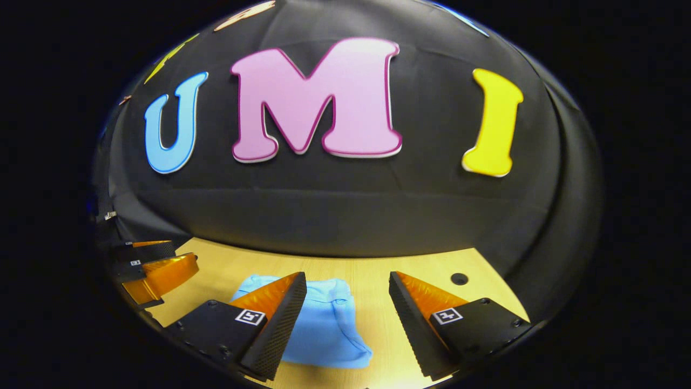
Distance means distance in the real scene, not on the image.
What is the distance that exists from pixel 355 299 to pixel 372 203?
25.1 centimetres

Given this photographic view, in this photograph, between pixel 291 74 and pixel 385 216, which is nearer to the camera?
pixel 291 74

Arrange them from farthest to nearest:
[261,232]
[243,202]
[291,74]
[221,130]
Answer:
[261,232] → [243,202] → [221,130] → [291,74]

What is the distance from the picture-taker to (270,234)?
1.410ft

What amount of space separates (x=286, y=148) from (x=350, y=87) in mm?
172

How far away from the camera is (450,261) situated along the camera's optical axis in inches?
16.73

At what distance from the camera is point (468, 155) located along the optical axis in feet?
0.96

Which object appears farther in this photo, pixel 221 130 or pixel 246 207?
pixel 246 207

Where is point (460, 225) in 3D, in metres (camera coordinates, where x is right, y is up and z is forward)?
(0.306, -0.079, 0.388)

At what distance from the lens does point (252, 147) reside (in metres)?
0.29

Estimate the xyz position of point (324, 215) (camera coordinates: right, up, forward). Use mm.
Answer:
(-48, -43, 382)

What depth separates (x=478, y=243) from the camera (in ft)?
1.43

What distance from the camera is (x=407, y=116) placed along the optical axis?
0.879 feet

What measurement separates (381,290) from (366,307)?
0.07 m

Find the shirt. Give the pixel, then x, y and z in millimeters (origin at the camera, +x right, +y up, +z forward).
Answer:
(324, 324), at (-44, -284, 257)

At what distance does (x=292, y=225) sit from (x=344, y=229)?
126 mm

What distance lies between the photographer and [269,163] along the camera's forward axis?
0.31 metres

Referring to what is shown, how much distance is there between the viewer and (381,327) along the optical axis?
0.25 m
